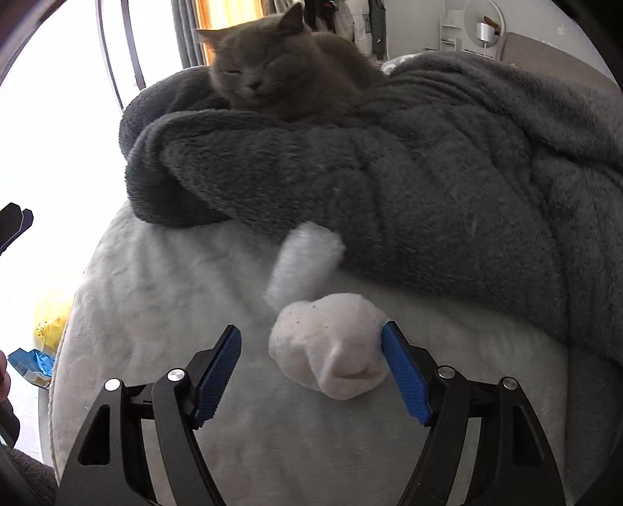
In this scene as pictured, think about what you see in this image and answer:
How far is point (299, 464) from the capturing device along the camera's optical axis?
3.73 inches

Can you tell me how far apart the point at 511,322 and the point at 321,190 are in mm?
182

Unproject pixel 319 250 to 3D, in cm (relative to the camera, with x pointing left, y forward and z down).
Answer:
(-0.5, 12.9, -0.7)

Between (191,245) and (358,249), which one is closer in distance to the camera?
(358,249)

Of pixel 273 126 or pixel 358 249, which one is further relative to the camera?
pixel 273 126

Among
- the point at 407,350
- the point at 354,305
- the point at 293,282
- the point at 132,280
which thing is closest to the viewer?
the point at 407,350

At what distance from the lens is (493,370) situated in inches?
4.59

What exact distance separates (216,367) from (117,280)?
200mm

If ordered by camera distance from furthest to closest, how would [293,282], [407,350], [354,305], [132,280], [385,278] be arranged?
[132,280] > [385,278] > [293,282] > [354,305] > [407,350]

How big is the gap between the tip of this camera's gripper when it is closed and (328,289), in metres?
0.050

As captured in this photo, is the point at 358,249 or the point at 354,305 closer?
the point at 354,305

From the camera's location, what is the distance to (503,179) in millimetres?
127

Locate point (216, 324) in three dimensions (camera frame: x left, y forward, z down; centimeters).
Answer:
(6.9, 16.0, 4.5)

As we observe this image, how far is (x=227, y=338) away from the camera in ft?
0.323

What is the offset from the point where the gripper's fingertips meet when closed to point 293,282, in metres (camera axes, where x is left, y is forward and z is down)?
(0.012, 0.008, -0.025)

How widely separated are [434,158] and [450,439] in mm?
168

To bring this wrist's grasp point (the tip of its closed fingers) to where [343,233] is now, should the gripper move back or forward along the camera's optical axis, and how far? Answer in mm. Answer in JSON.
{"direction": "forward", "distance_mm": 23}

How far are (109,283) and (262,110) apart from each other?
23.7 cm

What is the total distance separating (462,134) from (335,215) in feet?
0.438

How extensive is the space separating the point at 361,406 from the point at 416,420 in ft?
0.113

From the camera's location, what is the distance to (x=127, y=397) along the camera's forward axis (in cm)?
5.6

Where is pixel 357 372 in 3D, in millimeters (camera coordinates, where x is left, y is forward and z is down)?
(-22, 104, 52)

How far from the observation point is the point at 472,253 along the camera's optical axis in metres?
0.124

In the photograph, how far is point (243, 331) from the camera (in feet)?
0.512

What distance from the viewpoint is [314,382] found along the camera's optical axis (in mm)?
112

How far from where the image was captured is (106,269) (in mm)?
202

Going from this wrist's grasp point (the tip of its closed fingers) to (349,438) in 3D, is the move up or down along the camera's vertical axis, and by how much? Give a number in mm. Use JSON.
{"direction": "down", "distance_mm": 60}
